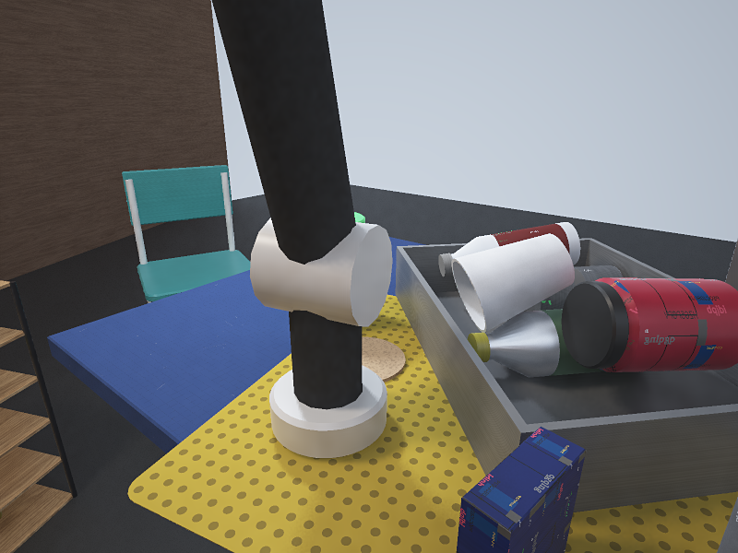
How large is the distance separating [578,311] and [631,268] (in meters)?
0.25

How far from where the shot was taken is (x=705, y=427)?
0.32m

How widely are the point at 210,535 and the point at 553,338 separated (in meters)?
0.34

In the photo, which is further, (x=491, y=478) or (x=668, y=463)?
(x=668, y=463)

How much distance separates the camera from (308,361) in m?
0.37

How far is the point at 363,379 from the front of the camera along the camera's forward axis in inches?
16.72

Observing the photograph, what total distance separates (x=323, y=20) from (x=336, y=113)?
52 mm

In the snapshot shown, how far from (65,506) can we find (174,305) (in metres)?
1.16

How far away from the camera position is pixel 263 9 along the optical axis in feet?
0.79

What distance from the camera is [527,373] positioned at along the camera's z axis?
1.535 ft

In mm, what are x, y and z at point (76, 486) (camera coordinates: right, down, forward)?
(-912, 654, 1459)

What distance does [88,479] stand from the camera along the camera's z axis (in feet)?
4.87

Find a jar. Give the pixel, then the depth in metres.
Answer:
(652, 324), 0.374 metres

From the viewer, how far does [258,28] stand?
245 mm

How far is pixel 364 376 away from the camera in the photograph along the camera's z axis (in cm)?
42.9

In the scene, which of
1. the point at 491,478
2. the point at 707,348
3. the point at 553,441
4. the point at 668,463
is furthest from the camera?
the point at 707,348

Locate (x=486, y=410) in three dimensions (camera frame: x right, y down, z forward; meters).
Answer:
(0.089, 0.102, 0.354)

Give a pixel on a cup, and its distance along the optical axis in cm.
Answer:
[511, 278], 44.5 cm

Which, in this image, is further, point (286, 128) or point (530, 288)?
point (530, 288)
